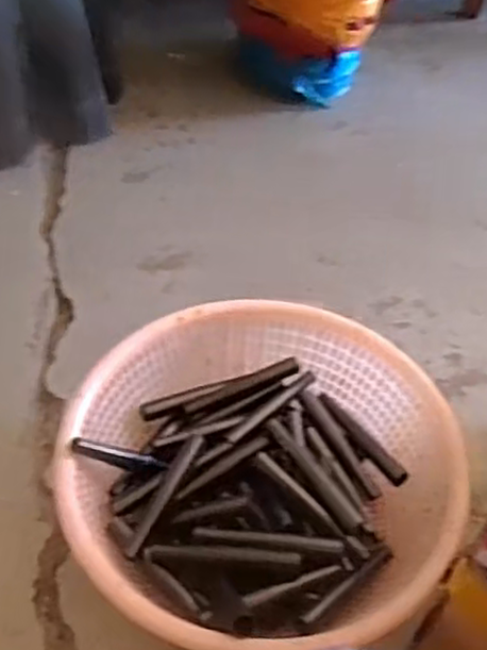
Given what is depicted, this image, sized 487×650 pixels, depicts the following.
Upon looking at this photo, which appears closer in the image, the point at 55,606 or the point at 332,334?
the point at 55,606

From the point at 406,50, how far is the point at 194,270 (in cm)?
71.1

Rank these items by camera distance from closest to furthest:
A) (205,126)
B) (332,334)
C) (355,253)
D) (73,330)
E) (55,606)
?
(55,606), (332,334), (73,330), (355,253), (205,126)

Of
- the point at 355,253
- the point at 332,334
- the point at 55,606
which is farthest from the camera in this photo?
the point at 355,253

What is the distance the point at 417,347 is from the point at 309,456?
0.934 feet

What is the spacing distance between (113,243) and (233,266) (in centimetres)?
18.0

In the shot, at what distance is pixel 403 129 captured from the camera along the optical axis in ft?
4.27

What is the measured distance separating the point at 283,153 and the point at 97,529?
74.0 cm

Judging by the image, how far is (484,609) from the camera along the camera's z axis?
28.39 inches

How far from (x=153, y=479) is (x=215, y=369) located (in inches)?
6.54

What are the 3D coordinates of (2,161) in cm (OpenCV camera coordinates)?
(-37.9, -25.7, 122.1)

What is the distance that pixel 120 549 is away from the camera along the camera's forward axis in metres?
0.76

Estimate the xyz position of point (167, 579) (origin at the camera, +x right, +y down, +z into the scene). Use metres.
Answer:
(-0.075, 0.251, 0.755)

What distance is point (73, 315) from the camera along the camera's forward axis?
1.04 meters

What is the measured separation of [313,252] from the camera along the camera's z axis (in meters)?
1.15

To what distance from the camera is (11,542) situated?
0.82 metres

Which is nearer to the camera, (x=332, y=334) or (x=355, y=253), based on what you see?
(x=332, y=334)

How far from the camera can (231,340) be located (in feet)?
3.01

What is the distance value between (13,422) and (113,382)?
165 millimetres

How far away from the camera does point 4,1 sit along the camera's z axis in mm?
1175

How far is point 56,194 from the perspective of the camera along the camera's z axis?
1196mm

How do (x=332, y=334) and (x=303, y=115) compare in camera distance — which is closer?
(x=332, y=334)

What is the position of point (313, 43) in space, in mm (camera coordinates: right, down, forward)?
(113, -458, 1279)
